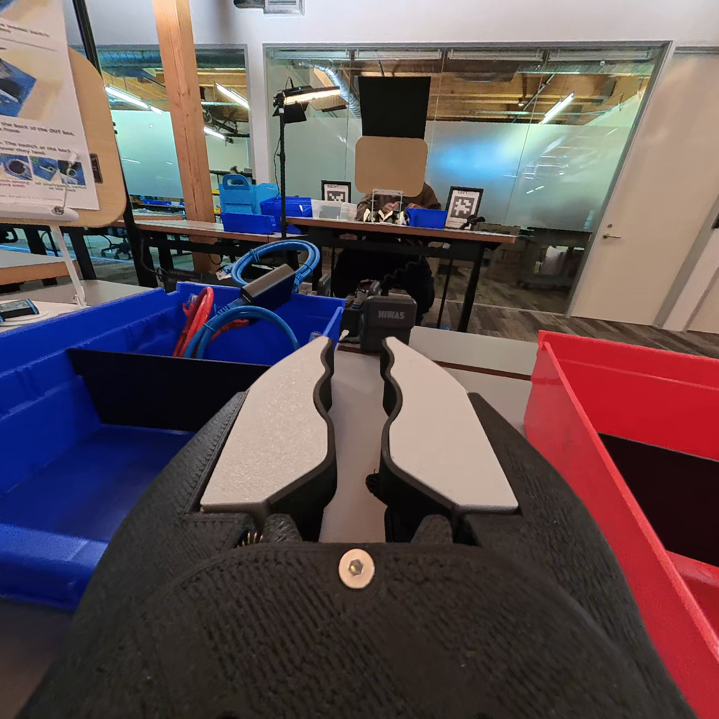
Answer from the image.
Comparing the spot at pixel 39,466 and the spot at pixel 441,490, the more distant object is the spot at pixel 39,466.
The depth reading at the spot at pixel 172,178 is 3.89 meters.
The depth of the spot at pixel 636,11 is 2.51 meters.
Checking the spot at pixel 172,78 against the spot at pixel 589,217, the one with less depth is the spot at pixel 172,78.
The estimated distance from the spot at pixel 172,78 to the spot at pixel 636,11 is 3.79 meters.
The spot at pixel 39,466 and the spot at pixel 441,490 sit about 0.31 meters from each other.
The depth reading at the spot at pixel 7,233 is 2.84 meters.
